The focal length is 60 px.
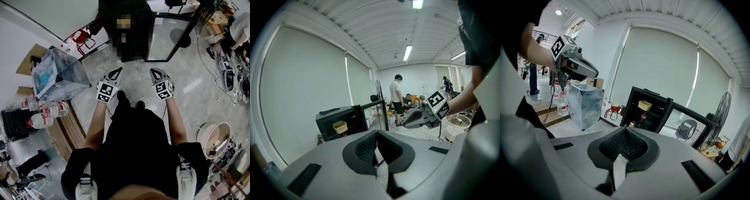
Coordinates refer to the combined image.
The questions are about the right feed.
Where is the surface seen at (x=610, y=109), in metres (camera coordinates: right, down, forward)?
(-0.340, 0.255, 1.313)

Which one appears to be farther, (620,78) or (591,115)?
(620,78)

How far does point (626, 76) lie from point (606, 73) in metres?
0.452

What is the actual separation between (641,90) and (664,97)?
8.53 inches

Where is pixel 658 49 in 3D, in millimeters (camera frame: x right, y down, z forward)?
(736, -1099, 981)

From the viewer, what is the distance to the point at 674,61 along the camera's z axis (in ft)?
3.032

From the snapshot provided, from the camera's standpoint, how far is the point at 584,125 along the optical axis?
3.186 ft

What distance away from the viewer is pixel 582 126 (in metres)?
0.913

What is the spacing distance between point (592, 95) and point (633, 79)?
89.3 cm

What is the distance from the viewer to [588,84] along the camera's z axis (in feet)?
4.246

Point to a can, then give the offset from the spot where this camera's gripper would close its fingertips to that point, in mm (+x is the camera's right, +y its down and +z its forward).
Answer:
(631, 124), offset (83, 264, 578)

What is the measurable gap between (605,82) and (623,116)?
0.861m

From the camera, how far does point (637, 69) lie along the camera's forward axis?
3.931 ft

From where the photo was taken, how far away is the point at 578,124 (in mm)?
964

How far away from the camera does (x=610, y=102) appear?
60.27 inches

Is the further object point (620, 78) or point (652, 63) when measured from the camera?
point (620, 78)

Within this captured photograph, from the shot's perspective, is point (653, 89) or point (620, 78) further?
point (620, 78)

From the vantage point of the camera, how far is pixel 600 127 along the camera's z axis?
4.002 ft

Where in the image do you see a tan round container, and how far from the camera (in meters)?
(644, 105), 0.536 meters

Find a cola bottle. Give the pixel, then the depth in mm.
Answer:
(643, 116), 677 mm
